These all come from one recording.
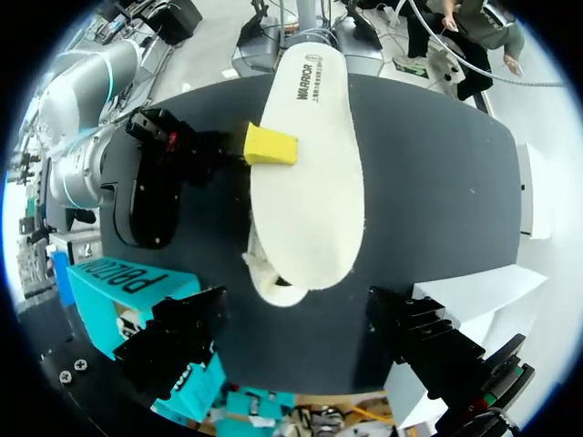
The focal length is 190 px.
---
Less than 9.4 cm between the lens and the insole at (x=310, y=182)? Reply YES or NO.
NO
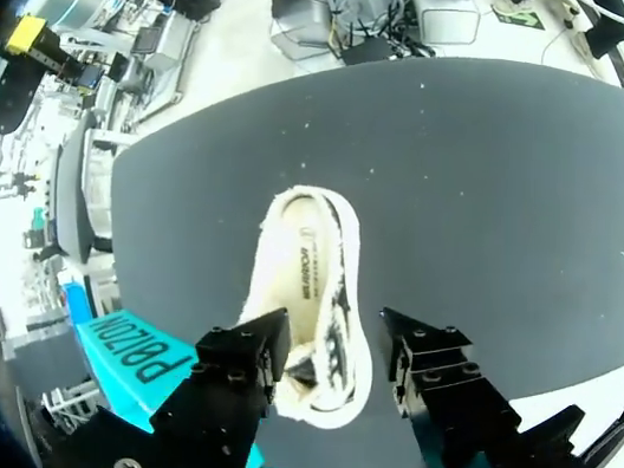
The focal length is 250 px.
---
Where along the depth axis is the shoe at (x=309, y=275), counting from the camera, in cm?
22.6
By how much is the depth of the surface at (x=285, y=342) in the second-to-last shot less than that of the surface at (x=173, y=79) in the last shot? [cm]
98.3
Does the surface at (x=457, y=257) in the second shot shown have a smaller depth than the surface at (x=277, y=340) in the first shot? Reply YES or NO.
YES
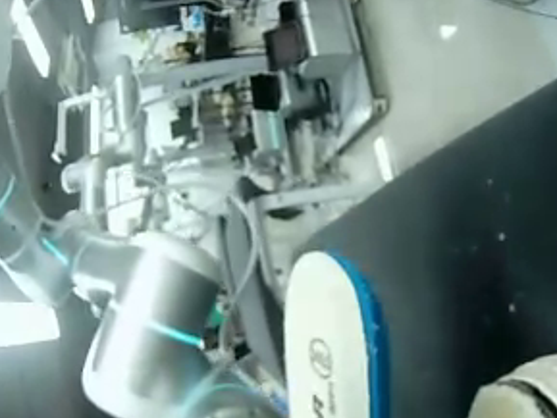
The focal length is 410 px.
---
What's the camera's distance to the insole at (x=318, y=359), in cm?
11.9
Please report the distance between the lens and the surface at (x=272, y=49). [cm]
182.3
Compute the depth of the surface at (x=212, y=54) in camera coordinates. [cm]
217.9
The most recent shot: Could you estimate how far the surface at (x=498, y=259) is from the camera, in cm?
21.3
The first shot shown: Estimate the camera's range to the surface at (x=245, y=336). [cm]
32.0
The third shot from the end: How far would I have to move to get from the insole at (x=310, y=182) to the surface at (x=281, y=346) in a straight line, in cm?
32.2
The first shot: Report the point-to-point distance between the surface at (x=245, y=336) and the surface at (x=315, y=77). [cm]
41.4
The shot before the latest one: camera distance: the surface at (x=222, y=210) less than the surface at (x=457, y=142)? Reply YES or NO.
NO
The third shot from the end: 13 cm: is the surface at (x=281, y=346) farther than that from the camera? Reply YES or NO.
YES
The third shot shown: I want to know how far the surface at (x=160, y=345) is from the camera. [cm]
33.4
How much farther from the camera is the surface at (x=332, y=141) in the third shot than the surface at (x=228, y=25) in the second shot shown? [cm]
109.9
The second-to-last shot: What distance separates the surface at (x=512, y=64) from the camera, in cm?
14.6
